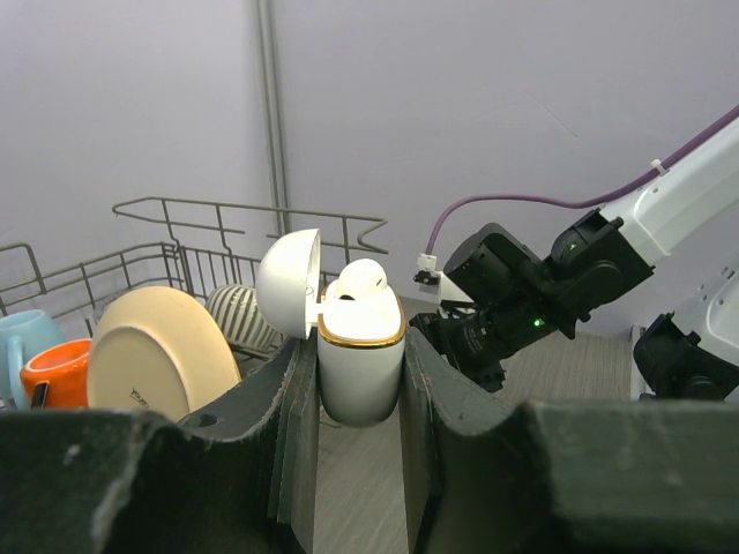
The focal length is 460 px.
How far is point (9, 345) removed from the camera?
1.598ft

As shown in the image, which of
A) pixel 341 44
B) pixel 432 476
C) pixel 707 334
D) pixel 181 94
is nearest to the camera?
pixel 432 476

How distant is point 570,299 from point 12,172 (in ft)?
2.207

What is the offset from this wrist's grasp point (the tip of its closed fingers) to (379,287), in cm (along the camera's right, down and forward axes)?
(0.6, -1.6, -1.9)

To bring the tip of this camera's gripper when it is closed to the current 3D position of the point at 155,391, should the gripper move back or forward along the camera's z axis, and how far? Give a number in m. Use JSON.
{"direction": "forward", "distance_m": 0.217}

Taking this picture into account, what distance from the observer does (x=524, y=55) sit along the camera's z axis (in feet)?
2.287

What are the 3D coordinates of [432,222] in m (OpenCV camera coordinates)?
(0.117, -0.109, 0.864)

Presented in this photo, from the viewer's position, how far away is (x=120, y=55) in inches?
25.92

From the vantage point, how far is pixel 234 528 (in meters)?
0.057

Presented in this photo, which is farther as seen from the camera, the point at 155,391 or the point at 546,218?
the point at 546,218

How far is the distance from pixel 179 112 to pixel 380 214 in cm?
40.5

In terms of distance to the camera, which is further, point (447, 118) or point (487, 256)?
point (447, 118)

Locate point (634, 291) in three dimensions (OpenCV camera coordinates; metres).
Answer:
(0.433, 0.019, 0.738)

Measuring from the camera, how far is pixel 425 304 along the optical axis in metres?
0.864

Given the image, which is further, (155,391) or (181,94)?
(181,94)

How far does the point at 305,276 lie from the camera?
0.374 ft

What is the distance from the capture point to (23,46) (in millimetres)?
556

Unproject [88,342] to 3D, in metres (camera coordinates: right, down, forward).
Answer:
(-0.314, 0.070, 0.500)

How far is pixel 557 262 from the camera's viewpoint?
423 mm

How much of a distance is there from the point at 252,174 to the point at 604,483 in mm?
969

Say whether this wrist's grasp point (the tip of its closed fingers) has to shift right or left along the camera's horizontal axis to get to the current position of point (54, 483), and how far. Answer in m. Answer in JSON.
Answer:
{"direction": "left", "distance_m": 0.018}

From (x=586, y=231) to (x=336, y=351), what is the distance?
0.374 metres

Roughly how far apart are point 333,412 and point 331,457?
0.416 meters

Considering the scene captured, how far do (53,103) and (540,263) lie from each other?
64.4cm

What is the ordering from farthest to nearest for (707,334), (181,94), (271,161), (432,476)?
(271,161)
(181,94)
(707,334)
(432,476)

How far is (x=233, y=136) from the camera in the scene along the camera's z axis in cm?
87.4

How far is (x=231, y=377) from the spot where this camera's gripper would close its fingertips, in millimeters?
234
